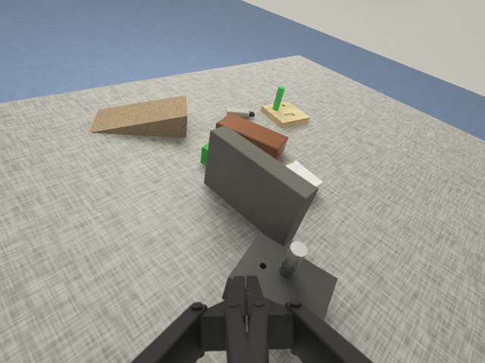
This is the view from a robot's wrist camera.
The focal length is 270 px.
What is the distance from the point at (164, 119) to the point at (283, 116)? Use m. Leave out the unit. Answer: 0.22
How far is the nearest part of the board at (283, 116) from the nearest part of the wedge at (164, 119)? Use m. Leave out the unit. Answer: 0.15
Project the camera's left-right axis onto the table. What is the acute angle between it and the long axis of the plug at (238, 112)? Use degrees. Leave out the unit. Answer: 9
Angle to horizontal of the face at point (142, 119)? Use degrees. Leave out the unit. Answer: 15
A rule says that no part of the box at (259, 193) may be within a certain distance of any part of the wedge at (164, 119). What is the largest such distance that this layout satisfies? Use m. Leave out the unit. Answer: 0.09
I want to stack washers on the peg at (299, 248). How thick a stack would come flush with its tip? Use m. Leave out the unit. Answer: 0.03
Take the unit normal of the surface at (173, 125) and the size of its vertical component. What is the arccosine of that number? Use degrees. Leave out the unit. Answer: 90
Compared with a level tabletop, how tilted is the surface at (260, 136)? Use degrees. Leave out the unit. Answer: 1
